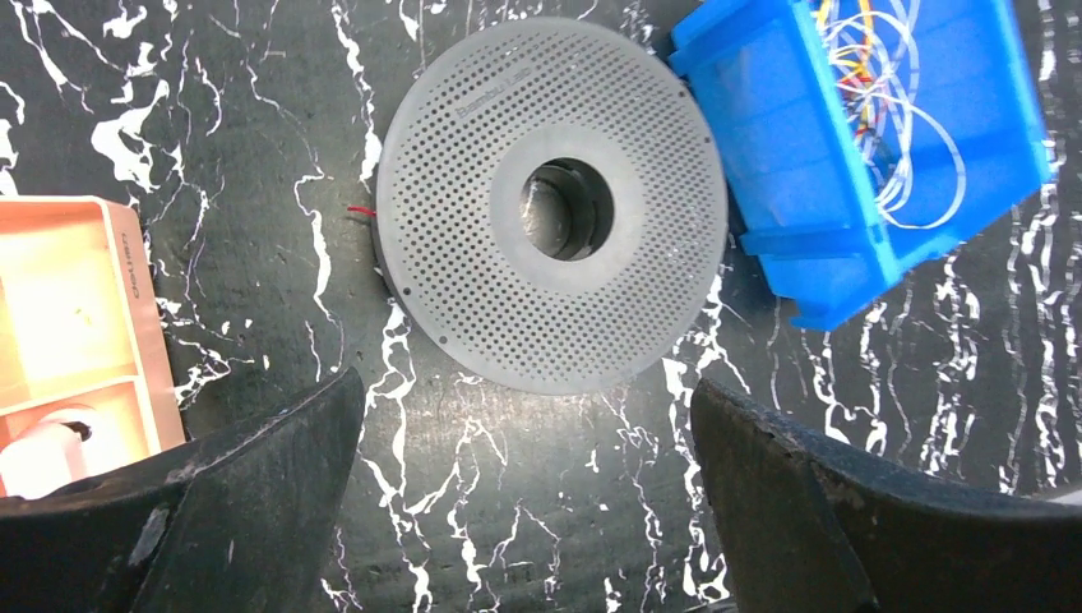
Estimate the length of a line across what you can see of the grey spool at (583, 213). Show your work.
Real span ≈ 19.6 cm
Endpoints: (380, 167), (722, 245)
Span in the image = √((722 − 380)² + (245 − 167)²) = 351 px
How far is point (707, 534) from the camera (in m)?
0.415
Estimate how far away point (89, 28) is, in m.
0.278
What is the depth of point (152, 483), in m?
0.071
